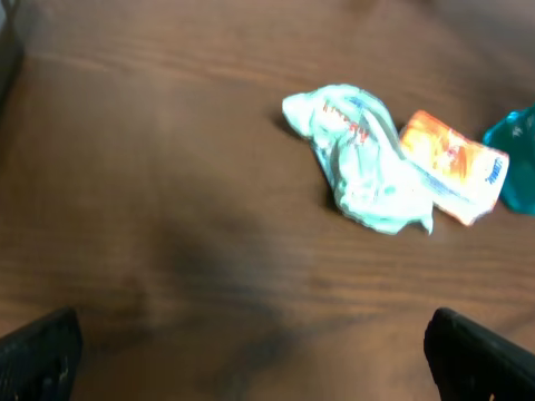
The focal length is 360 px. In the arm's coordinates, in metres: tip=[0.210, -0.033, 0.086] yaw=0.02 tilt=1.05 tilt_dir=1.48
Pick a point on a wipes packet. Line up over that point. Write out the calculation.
Wipes packet: at (337, 116)
Spot straight below the gripper: (209, 379)
Offset right in the picture ~ 0.069 m
Offset up in the picture ~ 0.152 m
Picture right, in the arm's axes = (cos(yaw), sin(yaw)) = (cos(0.02), sin(0.02)) = (1.000, 0.020)
Picture up, in the arm's axes = (-sin(yaw), cos(yaw)) = (-0.020, 1.000)
Move = offset right * picture right + offset up * picture up = 0.069 * (1.000, 0.020) + 0.152 * (-0.020, 1.000) = (0.066, 0.153) m
Target = tip + move = (0.210, -0.033) + (0.066, 0.153) = (0.276, 0.120) m
Length of the move = sqrt(0.066**2 + 0.153**2) = 0.167 m
Lined up to begin with (within 0.02 m)? 0.167 >= 0.02, so no
